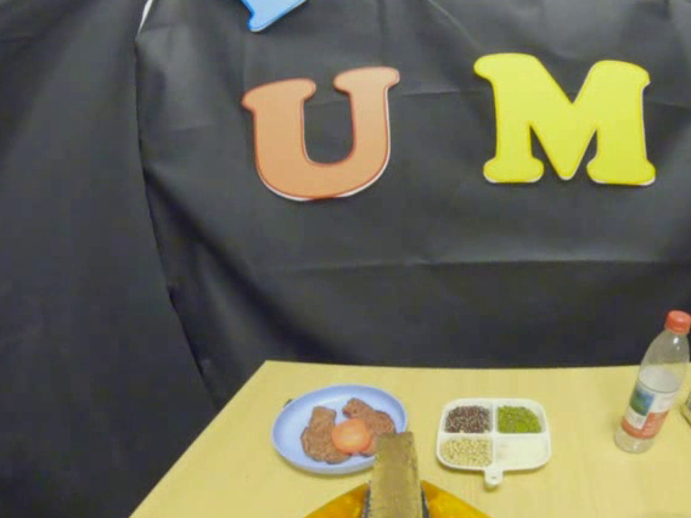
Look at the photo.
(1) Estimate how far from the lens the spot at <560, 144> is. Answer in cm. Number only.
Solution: 66.1
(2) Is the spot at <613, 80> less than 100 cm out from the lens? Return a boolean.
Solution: true
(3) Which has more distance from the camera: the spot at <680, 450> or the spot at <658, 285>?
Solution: spot at <658, 285>
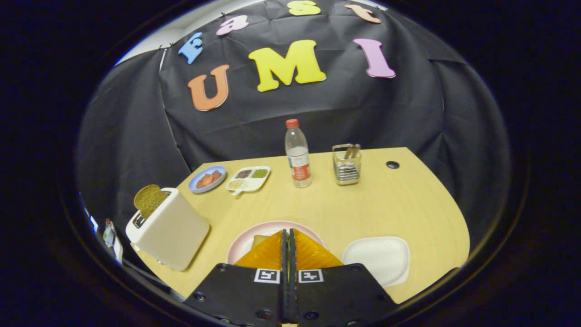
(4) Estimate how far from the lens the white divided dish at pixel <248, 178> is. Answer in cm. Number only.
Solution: 55.0
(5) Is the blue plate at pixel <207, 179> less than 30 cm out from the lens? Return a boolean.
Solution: false
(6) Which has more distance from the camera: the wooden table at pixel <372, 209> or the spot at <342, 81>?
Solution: spot at <342, 81>
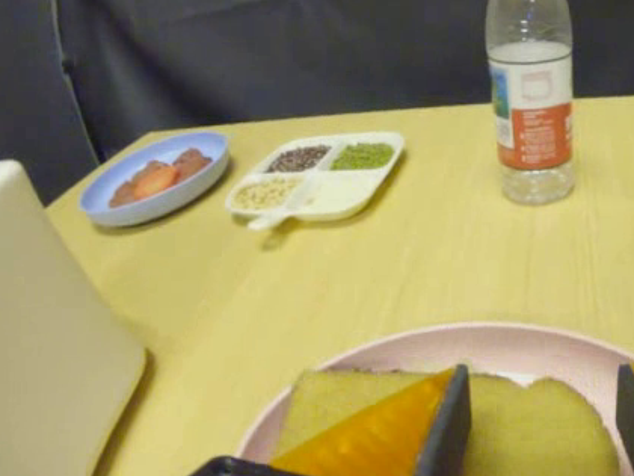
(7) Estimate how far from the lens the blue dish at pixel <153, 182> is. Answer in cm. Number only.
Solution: 55.8
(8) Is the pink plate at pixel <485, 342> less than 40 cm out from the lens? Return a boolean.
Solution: true
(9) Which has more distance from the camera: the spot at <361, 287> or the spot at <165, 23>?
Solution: spot at <165, 23>
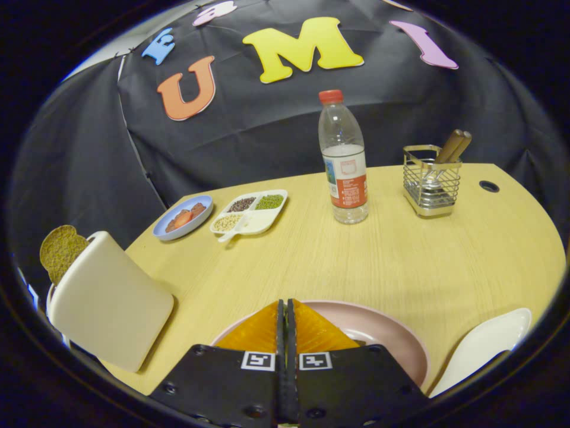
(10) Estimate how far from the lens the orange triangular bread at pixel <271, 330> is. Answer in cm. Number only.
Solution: 9.3
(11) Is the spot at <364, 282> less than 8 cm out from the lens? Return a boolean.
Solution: false
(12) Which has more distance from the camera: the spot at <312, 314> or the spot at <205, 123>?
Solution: spot at <205, 123>
